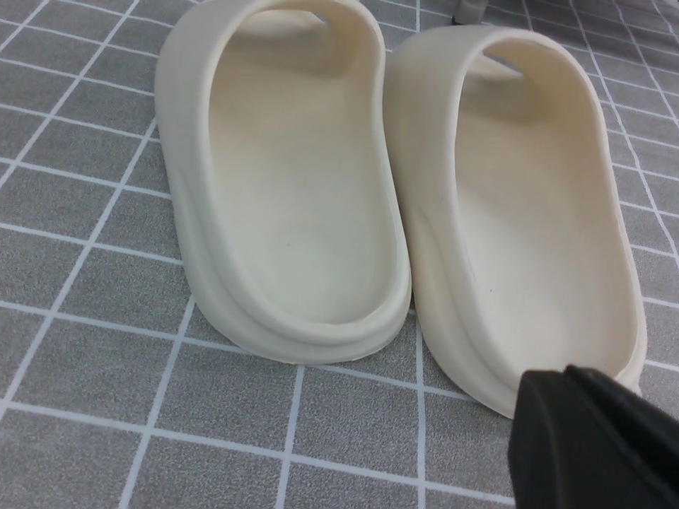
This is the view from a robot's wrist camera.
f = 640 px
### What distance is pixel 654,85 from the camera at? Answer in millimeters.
Roughly 485 mm

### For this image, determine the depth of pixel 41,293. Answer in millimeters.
Roughly 244 mm

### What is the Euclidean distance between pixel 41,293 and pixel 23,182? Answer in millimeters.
Roughly 67 mm

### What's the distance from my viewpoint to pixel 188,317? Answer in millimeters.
Roughly 251 mm

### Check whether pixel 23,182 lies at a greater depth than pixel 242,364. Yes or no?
Yes

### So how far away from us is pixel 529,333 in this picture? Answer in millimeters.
Roughly 258 mm

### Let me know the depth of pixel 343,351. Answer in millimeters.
Roughly 241 mm

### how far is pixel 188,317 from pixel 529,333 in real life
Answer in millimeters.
Roughly 135 mm

